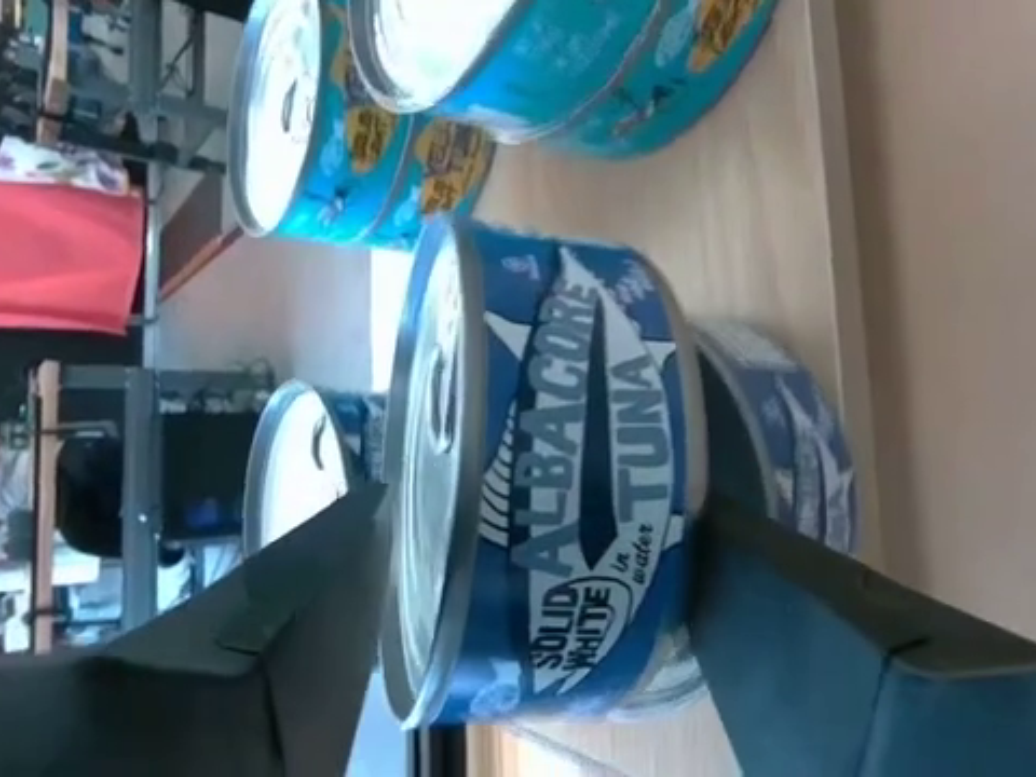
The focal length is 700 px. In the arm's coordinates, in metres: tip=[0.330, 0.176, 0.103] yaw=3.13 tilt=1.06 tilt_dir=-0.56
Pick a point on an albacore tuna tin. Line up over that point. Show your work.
Albacore tuna tin: pixel (538, 486)
Where the gripper would land: (537, 516)
Gap right in the image ≈ 0.021 m
Gap up in the image ≈ 0.005 m
Image right, in the arm's axes = (cos(yaw), sin(yaw)) = (cos(3.13), sin(3.13)) = (-1.000, 0.012)
Image up, in the arm's axes = (-sin(yaw), cos(yaw)) = (-0.012, -1.000)
Move = gap right · image right + gap up · image up = 0.021 · (-1.000, 0.012) + 0.005 · (-0.012, -1.000) = (-0.021, -0.005) m
Target = tip + move = (0.330, 0.176) + (-0.021, -0.005) = (0.309, 0.171) m
Distance to move = √((-0.021)² + (-0.005)²) = 0.022 m
Lined up to begin with (within 0.02 m)? 0.022 ≥ 0.02, so no
